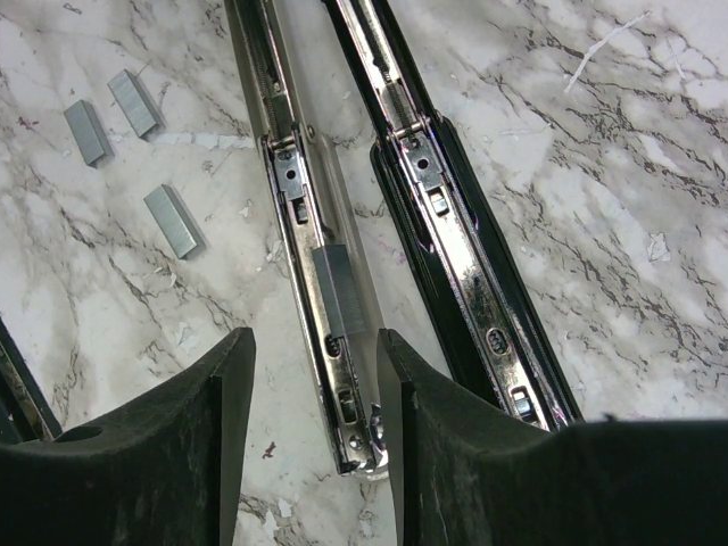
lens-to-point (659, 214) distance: 19.7 cm
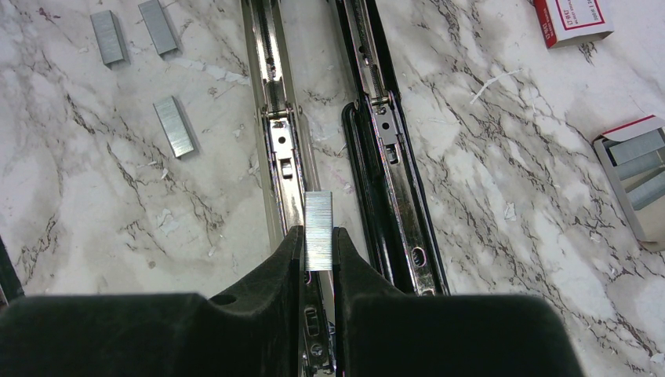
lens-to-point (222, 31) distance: 21.5 cm
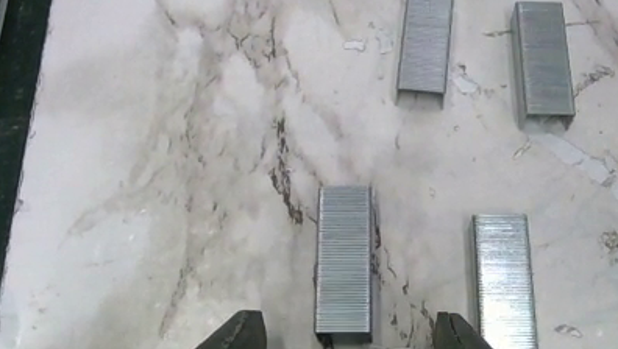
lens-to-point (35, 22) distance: 21.5 cm
